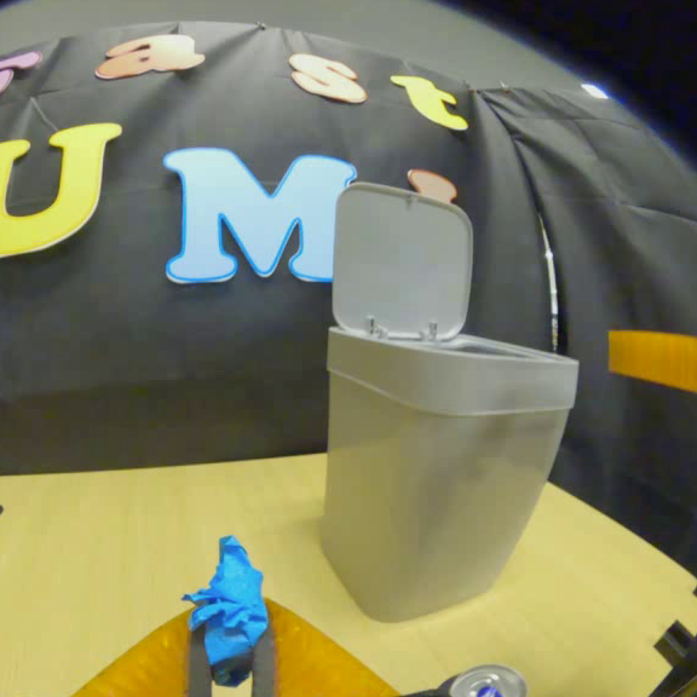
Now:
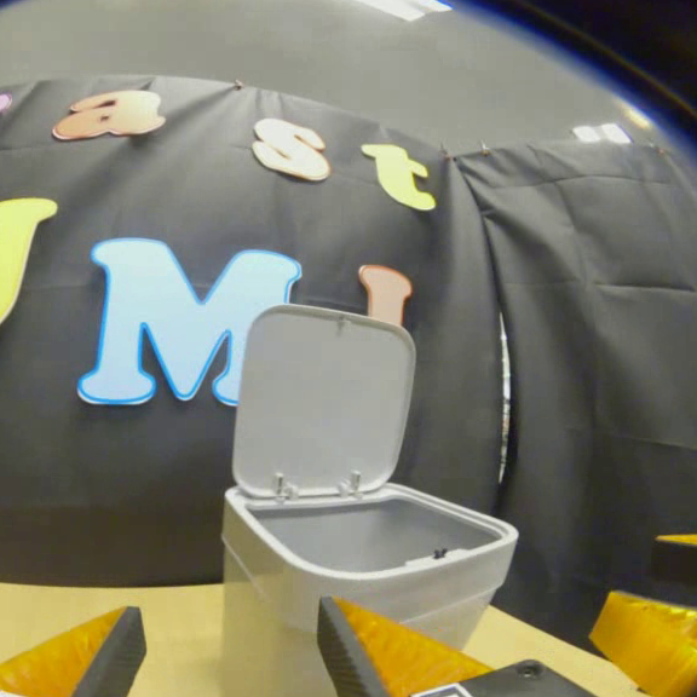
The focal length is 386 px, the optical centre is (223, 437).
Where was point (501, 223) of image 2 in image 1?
[531, 145]
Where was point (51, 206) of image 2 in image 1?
[116, 128]
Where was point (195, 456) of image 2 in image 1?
[279, 326]
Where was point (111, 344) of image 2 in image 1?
[194, 231]
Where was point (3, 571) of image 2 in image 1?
[97, 457]
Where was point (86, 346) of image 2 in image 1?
[169, 236]
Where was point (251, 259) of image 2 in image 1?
[310, 162]
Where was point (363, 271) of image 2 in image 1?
[411, 174]
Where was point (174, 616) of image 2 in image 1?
[267, 482]
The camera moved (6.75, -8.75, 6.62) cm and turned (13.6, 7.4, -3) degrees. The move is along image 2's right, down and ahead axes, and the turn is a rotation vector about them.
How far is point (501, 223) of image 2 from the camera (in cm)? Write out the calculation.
Same point in image 1: (531, 145)
Lens distortion: too large to triangulate
Depth ≈ 81.0 cm
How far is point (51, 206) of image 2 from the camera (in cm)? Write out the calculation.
Same point in image 1: (116, 128)
Lens distortion: too large to triangulate
Depth ≈ 53.3 cm
